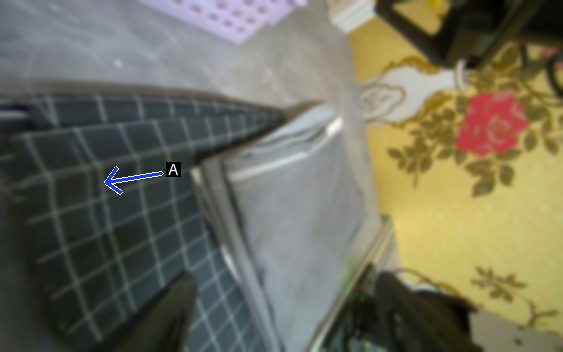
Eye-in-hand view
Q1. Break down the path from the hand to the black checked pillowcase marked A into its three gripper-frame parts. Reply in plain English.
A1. Shift 9.1 cm left, 3.7 cm up and 2.6 cm forward.

